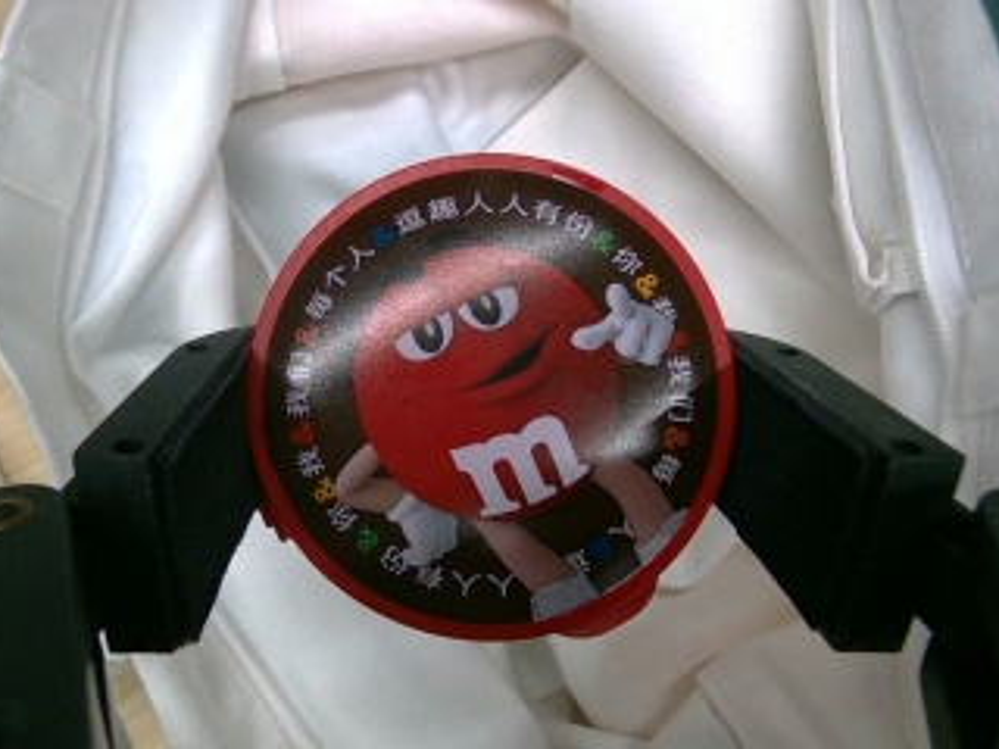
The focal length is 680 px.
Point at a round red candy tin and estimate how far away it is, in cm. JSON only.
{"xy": [491, 382], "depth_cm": 8.9}
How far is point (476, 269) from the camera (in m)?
0.090
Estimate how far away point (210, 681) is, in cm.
16.5
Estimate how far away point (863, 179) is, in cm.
16.1
